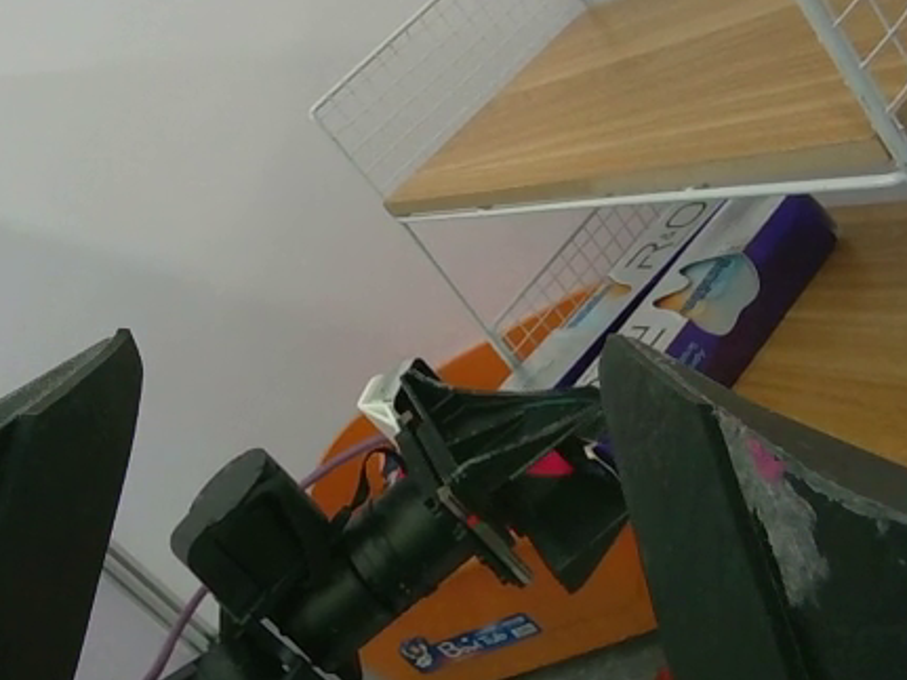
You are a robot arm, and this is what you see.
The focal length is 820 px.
The box at column 727, row 293 is to the right of the end effector, true? Format: JSON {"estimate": true}
How much more must the gripper move forward for its fingers to be level with the box at column 727, row 293? In cm, please. Format: JSON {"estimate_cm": 16.8}
